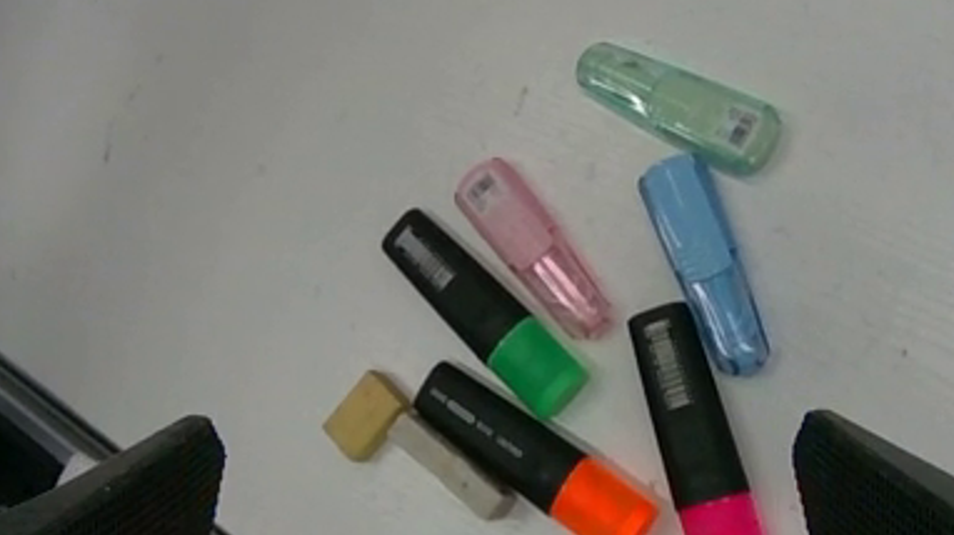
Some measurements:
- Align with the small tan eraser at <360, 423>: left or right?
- Left
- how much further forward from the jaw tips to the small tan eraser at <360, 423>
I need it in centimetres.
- 13.3 centimetres
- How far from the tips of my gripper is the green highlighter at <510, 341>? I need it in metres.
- 0.227 metres
